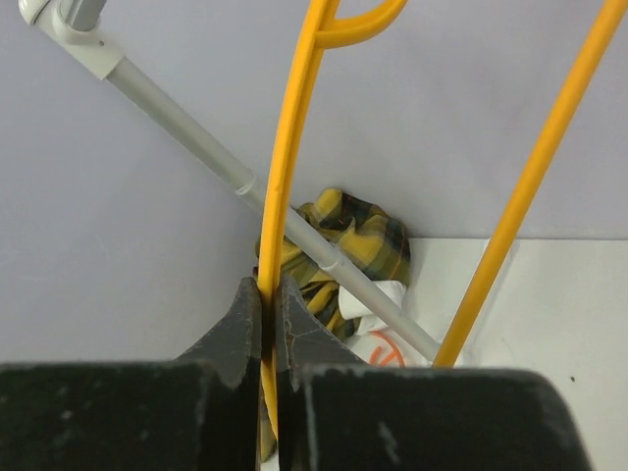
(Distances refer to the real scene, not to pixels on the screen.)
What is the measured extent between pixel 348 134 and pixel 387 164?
0.222 feet

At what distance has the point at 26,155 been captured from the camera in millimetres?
590

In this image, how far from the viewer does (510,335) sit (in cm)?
52.8

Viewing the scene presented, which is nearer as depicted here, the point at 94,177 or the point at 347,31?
the point at 347,31

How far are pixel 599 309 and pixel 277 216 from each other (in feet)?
1.601

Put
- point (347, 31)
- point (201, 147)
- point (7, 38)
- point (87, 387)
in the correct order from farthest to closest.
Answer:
point (7, 38)
point (201, 147)
point (347, 31)
point (87, 387)

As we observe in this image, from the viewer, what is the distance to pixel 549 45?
37.0cm

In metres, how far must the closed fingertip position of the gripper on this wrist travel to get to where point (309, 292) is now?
0.549

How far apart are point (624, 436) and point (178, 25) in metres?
0.669

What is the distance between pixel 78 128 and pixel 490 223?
63.0 cm

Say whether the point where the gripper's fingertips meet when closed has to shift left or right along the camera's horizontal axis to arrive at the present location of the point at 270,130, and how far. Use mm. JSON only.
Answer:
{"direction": "left", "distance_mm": 54}

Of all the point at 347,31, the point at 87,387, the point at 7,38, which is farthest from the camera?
the point at 7,38

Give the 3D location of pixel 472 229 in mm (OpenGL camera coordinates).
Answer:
(226, 9, -633)

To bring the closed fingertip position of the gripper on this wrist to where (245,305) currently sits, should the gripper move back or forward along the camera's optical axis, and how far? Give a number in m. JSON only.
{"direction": "back", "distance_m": 0.038}

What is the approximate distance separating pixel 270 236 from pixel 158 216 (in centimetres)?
64.9

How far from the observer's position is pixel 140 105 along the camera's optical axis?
0.293m

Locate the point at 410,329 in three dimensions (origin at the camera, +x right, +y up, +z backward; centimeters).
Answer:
(10.5, -10.3, -47.7)

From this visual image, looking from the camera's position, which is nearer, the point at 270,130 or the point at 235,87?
the point at 235,87

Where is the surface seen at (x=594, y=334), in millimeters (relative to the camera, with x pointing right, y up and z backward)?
(294, -104, -474)

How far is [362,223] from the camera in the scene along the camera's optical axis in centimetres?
67.6

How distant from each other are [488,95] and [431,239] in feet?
0.987

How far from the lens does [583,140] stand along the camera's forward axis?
432mm

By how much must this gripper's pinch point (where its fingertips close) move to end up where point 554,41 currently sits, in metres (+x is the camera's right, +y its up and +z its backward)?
(0.212, 0.176, -0.216)

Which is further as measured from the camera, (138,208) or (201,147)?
(138,208)

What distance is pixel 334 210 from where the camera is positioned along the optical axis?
0.693 metres

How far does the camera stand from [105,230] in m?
0.663

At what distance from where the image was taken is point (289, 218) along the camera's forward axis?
37.1cm
